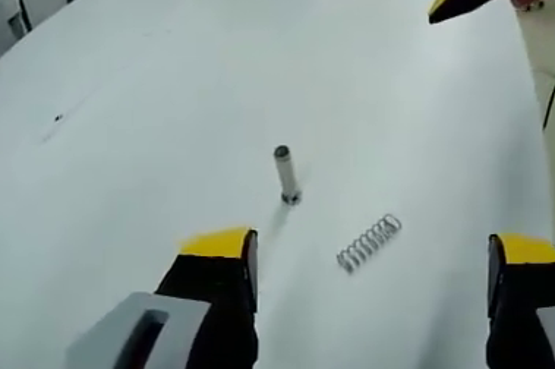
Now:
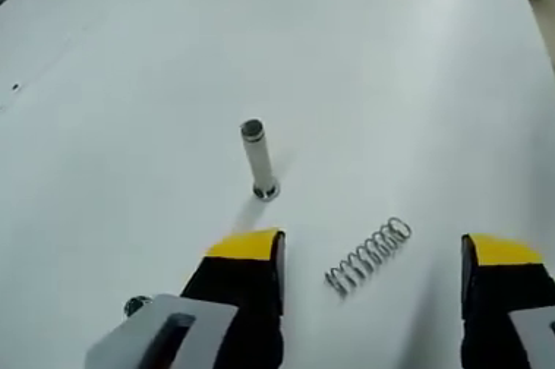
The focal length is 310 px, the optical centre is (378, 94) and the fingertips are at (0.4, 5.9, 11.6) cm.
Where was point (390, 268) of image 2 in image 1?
[386, 252]
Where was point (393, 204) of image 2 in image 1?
[395, 203]
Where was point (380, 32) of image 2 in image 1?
[381, 63]
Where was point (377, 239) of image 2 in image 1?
[375, 230]
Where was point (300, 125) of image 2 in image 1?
[316, 145]
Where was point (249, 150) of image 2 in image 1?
[279, 167]
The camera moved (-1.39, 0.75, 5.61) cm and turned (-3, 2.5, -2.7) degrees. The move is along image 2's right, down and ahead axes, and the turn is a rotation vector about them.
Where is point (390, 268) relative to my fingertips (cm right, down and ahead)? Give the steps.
In image 1: (386, 252)
Lens distortion: large, but it mostly cancels out here
With the camera's turn undone = (386, 252) rotated by (3, -2.5, 2.7) degrees = (366, 232)
Shift in y = 232 − 268 = -36 px
Pixels from centre = 232 − 94 = 138 px
Depth = (focal length × move down − pixels from centre × move ahead) / shift = (310 × 0.75 − 138 × 5.61) / (-36) = (232.5 − 774.18) / (-36) = -541.68 / (-36) = 15.0 cm
Right of the camera ≈ 0.7 cm
Down from the camera ≈ 9.5 cm
From the fingertips = (right, down, depth) − fingertips = (0.7, 9.5, 15.0) − (0.4, 5.9, 11.6) = (0.3, 3.6, 3.4) cm
Between the fingers? no
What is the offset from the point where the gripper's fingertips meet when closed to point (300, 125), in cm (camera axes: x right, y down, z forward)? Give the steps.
In image 1: (316, 145)
Lens distortion: small
With the camera's turn undone = (316, 145) rotated by (3, -2.5, 2.7) degrees = (300, 126)
Shift in y = 126 − 125 = 1 px, too small to triangulate
Depth by eye ≈ 21.6 cm
Right of the camera ≈ -5.6 cm
Down from the camera ≈ 2.2 cm
From the fingertips = (right, down, depth) − fingertips = (-5.6, 2.2, 21.6) − (0.4, 5.9, 11.6) = (-6.0, -3.7, 10.0) cm
Between the fingers? no
